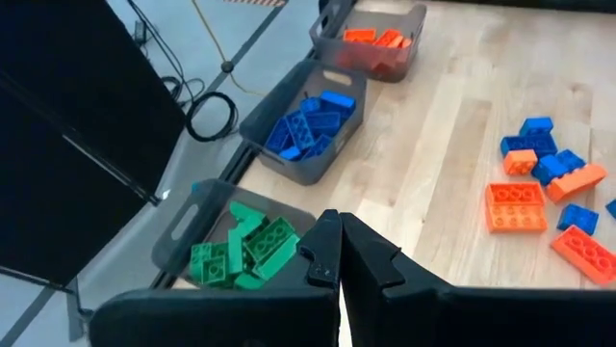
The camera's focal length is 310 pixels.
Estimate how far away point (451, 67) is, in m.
0.595
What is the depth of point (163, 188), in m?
1.658
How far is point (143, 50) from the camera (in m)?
2.362
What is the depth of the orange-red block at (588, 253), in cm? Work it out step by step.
Actual size ~ 3.8 cm
Edge pixels: (577, 267), (597, 243)
Size in the image = sqrt((597 - 577)**2 + (267 - 243)**2) = 31 px
Distance from the camera = focal length * actual size / size in the image = 310 * 3.8 / 31 = 38.0 cm
